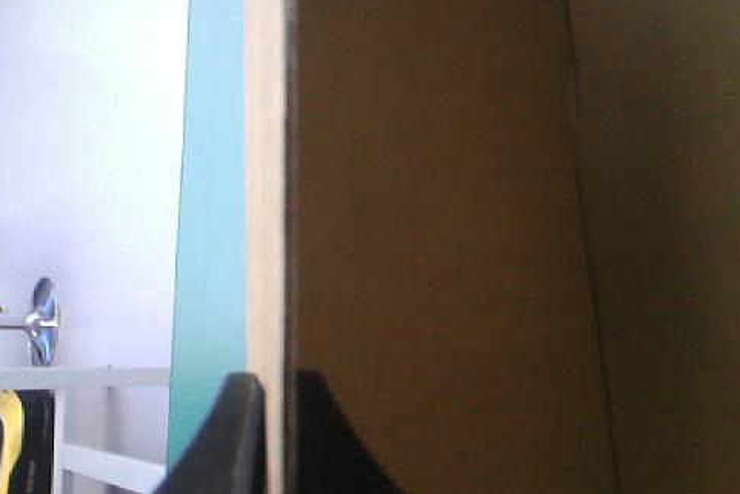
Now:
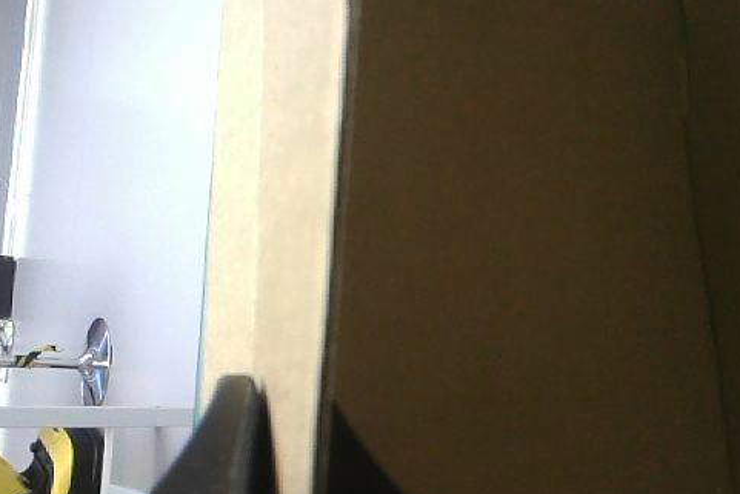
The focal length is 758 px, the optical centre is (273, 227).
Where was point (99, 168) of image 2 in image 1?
[41, 125]
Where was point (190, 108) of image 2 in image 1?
[137, 66]
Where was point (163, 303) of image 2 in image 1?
[113, 264]
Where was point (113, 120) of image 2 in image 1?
[54, 76]
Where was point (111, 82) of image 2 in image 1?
[51, 35]
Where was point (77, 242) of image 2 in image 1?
[19, 200]
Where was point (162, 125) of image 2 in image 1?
[107, 82]
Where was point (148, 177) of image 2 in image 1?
[94, 136]
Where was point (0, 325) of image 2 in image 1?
out of view
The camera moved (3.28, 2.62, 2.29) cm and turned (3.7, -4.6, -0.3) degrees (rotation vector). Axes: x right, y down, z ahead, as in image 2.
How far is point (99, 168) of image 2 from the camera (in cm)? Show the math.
Same point in image 1: (41, 125)
Lens distortion: small
Without the rotation = (41, 125) rotated by (-3.7, 4.6, 0.3) degrees = (108, 175)
Disparity in x = 108 - 99 = 9 px, too small to triangulate
Depth: about 294.3 cm
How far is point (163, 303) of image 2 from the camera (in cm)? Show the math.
Same point in image 1: (113, 264)
Lens distortion: small
Without the rotation = (113, 264) rotated by (-3.7, 4.6, 0.3) degrees = (175, 312)
Disparity in x = 175 - 163 = 12 px
Pixels from centre = 175 - 273 = -98 px
Depth = (focal length * move right - pixels from centre * move ahead) / disparity = (758 * 3.28 - (-98) * 2.29) / 12 = (2486.24 - (-224.42)) / 12 = 2710.66 / 12 = 225.9 cm
